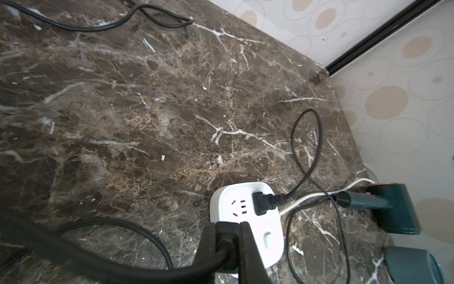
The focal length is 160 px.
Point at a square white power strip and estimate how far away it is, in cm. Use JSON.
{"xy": [236, 203], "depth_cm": 20.1}
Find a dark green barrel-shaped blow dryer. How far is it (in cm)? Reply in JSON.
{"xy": [393, 209], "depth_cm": 39.4}
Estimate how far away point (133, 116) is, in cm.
20.3
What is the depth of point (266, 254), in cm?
19.8
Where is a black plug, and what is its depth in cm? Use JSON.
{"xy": [227, 237], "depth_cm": 7.9}
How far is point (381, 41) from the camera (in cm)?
53.9
